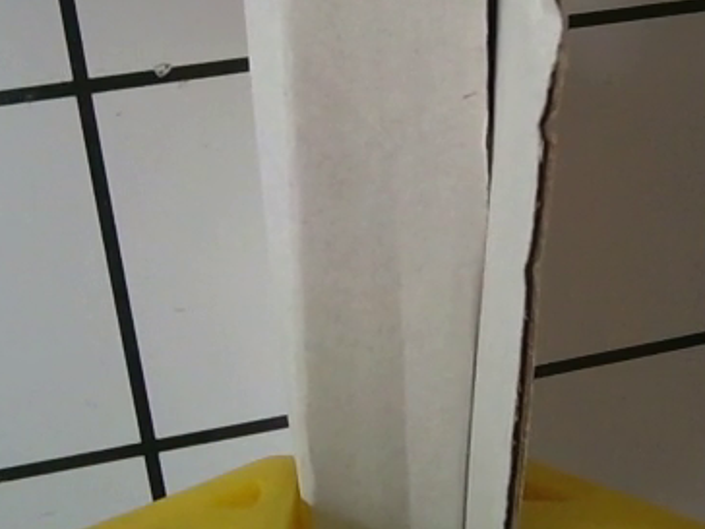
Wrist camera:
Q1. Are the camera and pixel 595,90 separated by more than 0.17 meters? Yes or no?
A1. Yes

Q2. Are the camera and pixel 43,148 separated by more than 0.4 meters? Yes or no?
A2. No

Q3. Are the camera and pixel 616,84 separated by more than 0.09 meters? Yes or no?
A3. Yes

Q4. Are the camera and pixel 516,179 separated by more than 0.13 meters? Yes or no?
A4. No

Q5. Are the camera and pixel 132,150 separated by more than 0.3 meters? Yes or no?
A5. No

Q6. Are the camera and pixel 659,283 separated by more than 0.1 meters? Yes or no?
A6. Yes

